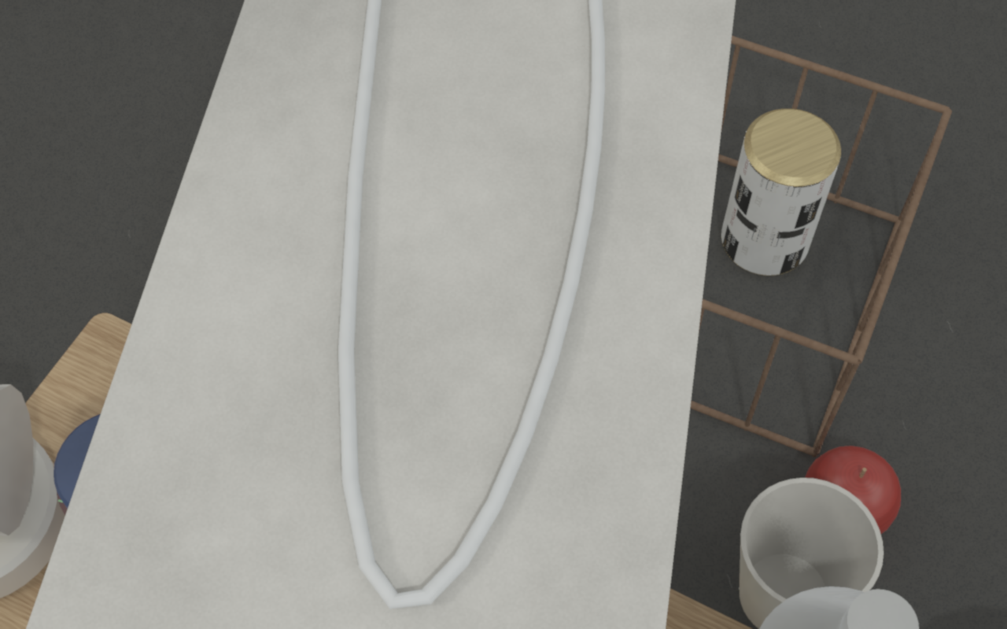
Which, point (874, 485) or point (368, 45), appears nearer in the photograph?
point (368, 45)

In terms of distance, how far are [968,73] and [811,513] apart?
453mm

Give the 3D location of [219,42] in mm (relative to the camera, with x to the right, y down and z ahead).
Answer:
(-235, -225, 1162)

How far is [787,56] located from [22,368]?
58.4 centimetres

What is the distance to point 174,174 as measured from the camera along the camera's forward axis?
109.4 centimetres

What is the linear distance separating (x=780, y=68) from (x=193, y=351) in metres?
0.854

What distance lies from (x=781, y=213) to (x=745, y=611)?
27.2cm

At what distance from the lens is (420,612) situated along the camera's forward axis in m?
0.346

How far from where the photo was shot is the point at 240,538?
0.356m

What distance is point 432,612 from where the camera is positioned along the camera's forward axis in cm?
34.6

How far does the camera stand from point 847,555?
2.905ft

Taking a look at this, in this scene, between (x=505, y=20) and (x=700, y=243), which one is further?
(x=505, y=20)

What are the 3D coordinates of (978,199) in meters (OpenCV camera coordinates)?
(0.366, -0.089, 1.084)

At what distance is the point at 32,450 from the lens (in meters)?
0.906

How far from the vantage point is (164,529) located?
35.7 cm

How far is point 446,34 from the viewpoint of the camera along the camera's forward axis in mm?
441

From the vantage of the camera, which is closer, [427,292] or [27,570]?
[427,292]

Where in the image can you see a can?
(780, 190)
